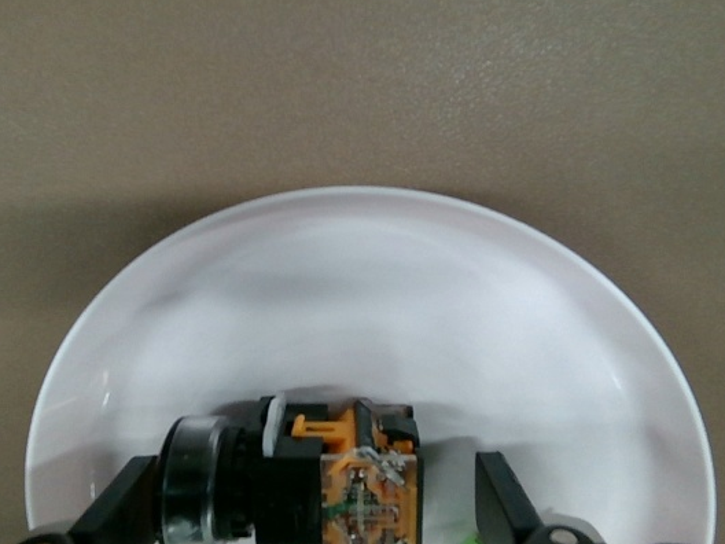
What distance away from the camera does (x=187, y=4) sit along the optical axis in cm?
13.5

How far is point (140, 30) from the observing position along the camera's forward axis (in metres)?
0.136

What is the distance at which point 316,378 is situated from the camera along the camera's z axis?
150 millimetres

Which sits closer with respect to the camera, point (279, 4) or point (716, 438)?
point (279, 4)

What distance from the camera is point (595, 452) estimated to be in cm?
15.1

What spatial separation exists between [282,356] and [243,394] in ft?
0.054

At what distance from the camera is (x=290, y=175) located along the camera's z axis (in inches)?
5.64

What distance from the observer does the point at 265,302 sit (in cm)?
14.4

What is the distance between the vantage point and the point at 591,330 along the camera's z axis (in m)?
0.141

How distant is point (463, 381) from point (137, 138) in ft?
0.365

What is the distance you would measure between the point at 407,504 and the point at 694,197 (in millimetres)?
109

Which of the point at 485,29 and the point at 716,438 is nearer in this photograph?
the point at 485,29

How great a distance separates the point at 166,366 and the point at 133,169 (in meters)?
0.055

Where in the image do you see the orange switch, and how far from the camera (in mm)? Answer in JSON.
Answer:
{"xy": [309, 488], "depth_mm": 127}

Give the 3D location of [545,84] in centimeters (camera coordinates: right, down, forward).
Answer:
(4.7, -4.8, 13.6)

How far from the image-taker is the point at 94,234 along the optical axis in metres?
0.148

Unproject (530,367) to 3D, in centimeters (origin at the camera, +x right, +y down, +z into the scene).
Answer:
(4.6, 2.6, 14.7)
